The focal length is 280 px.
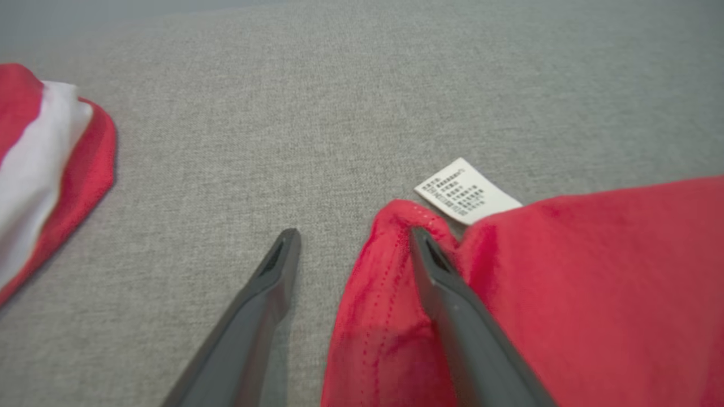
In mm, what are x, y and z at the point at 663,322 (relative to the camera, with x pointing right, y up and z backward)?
(94, -33, -81)

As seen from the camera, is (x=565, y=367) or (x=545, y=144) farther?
(x=545, y=144)

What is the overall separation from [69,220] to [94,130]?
4.8 centimetres

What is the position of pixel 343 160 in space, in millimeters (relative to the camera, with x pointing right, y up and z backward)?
(-8, 24, -120)

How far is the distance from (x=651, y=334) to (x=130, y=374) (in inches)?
6.35

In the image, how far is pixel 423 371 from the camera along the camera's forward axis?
79mm

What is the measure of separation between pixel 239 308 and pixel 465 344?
0.056 metres

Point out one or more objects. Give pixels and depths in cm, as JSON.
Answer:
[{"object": "label", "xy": [466, 191], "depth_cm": 11.2}, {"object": "red hem", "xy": [373, 293], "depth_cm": 9.2}]

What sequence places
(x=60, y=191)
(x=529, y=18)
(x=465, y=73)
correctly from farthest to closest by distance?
(x=529, y=18)
(x=465, y=73)
(x=60, y=191)

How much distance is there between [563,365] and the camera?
77mm

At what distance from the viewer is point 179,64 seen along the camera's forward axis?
0.522 feet

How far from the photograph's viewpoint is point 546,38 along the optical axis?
171 millimetres

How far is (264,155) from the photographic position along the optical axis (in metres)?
0.122

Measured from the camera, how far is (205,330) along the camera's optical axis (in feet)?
0.290

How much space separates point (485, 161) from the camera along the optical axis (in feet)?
0.393

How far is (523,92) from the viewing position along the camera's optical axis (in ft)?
0.467

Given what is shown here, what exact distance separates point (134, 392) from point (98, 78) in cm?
17.7

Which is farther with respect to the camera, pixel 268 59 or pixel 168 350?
pixel 268 59
